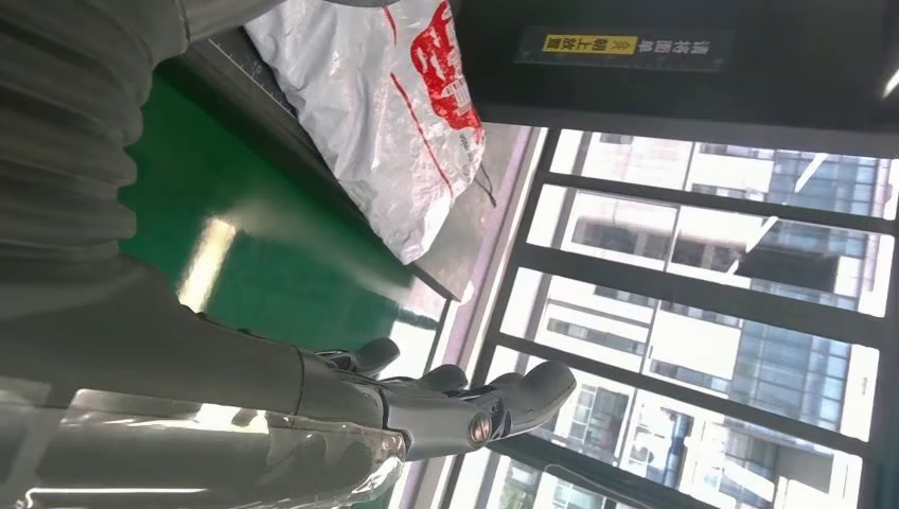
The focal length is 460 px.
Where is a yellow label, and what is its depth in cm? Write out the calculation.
Pixel: (594, 45)
Endpoints: (544, 45), (636, 45)
Span in pixels = 636 - 544 = 92 px
True span ≈ 9.1 cm
Distance = focal length * true span / span in pixels = 460 * 9.1 / 92 = 45.5 cm
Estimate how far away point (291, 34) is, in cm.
31.2
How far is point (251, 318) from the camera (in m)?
0.48
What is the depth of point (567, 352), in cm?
286.3
